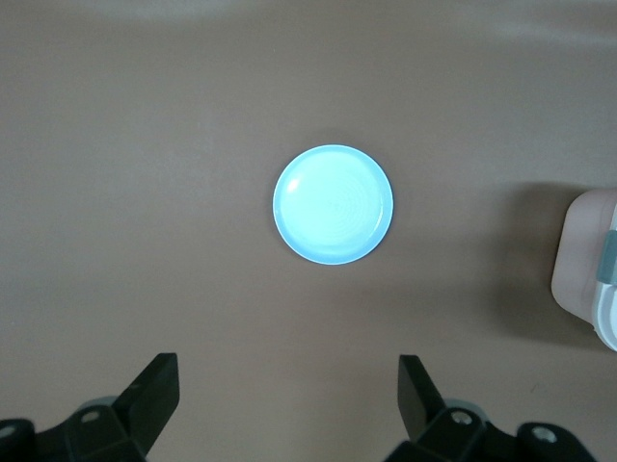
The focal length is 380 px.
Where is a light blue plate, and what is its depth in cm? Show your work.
Position in the image: (333, 204)
Endpoints: (273, 205), (392, 205)
Size in pixels = 392 - 273 = 119 px
Real size ≈ 18.6 cm
Depth = focal length · real size / size in pixels = 380 · 18.6 / 119 = 59.4 cm
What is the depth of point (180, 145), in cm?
59.6
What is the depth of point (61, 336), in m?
0.628
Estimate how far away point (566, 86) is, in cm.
57.3
